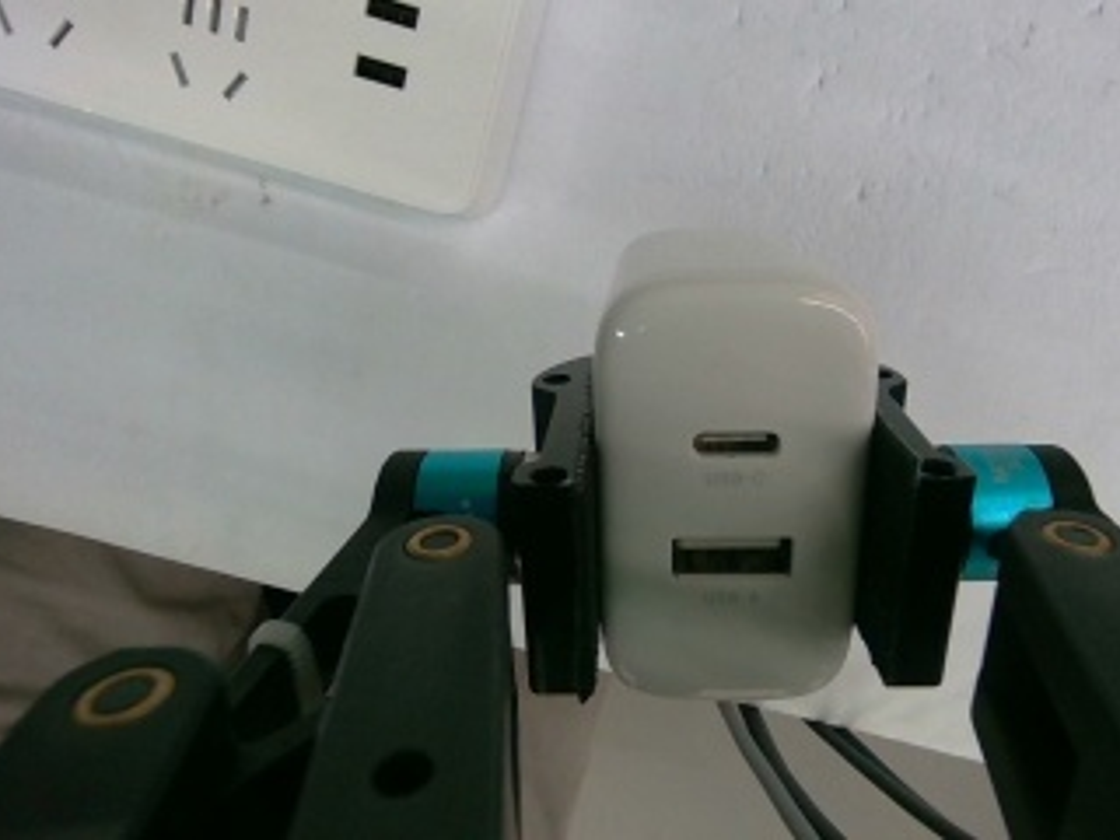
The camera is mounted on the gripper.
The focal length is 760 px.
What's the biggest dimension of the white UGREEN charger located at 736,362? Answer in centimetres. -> 6 centimeters
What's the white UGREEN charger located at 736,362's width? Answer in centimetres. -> 3 centimeters
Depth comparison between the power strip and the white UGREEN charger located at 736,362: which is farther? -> the power strip
